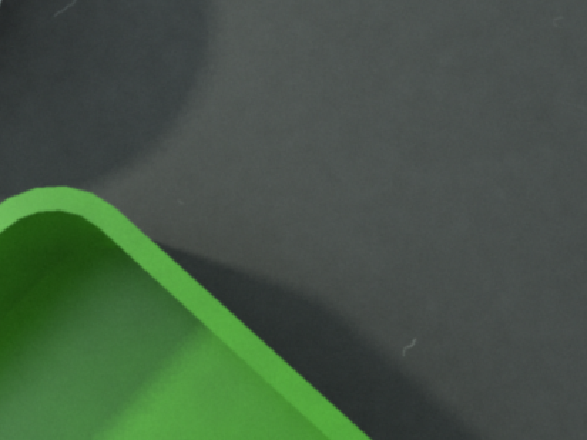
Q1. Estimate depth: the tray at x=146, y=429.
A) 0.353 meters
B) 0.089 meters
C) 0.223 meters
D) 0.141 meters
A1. C) 0.223 meters

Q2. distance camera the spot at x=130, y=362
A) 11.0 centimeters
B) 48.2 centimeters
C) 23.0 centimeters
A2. C) 23.0 centimeters

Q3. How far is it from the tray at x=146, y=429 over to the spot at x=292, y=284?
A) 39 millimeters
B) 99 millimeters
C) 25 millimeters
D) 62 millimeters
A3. D) 62 millimeters

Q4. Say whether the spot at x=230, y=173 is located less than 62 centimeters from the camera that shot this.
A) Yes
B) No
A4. A) Yes

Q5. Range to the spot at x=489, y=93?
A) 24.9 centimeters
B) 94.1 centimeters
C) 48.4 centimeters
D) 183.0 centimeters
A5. A) 24.9 centimeters

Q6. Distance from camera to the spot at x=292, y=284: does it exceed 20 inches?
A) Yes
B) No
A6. B) No

